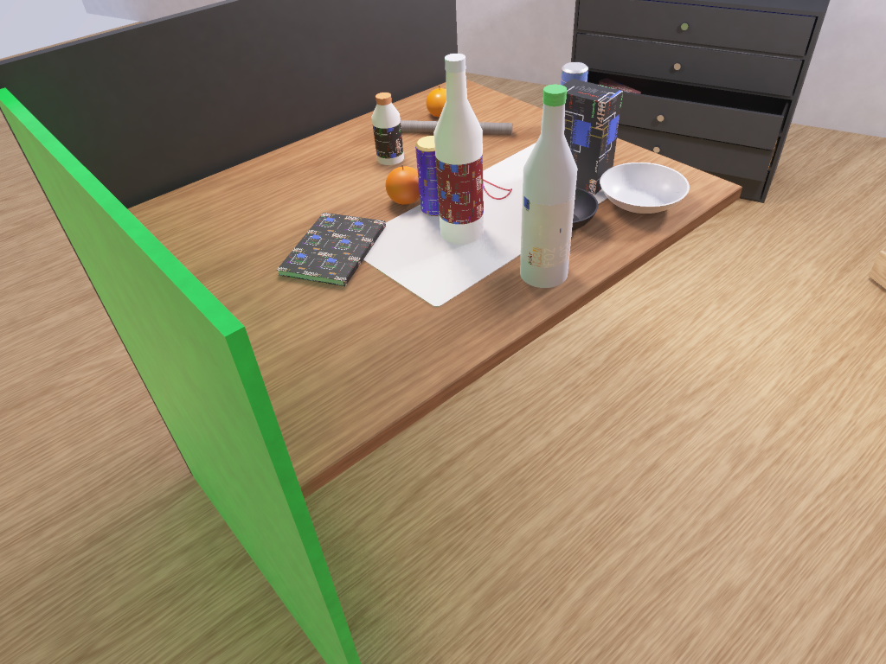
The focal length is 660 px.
The photo places the bottle near 459,160 at a depth of 102.6cm.
The photo places the book near 332,249 at a depth of 112.1cm.
The photo places the point at 770,489 at a depth of 164.6cm.
The photo places the point at 304,183 at a depth of 131.8cm.
